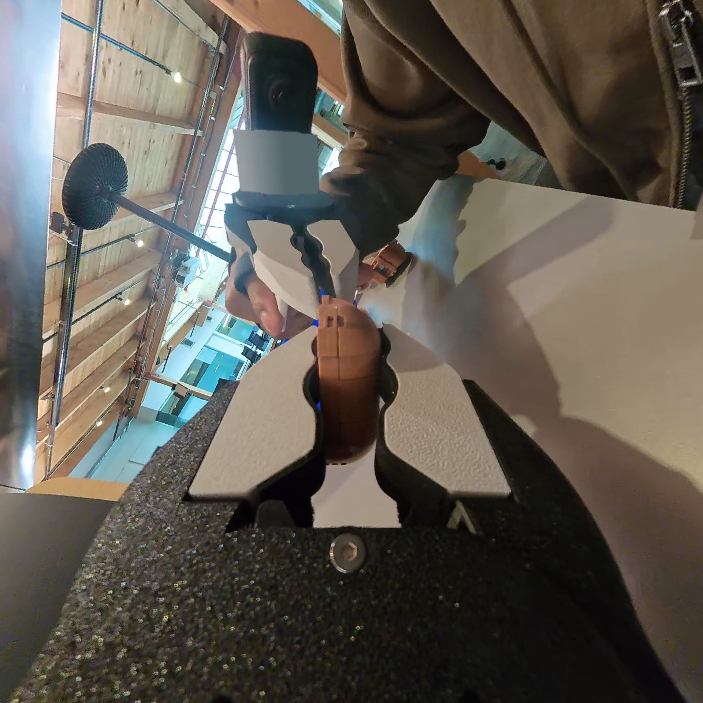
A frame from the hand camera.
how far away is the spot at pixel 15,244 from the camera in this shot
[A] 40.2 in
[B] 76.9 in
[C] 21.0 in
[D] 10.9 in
[B] 76.9 in
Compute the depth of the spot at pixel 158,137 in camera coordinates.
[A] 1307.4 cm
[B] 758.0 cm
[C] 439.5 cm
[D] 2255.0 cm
[C] 439.5 cm
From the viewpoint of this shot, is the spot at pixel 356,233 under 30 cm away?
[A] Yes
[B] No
[A] Yes
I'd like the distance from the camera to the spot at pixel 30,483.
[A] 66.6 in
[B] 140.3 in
[B] 140.3 in
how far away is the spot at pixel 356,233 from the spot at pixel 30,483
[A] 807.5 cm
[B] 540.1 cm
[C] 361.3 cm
[B] 540.1 cm
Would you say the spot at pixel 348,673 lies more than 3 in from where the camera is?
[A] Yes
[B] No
[B] No
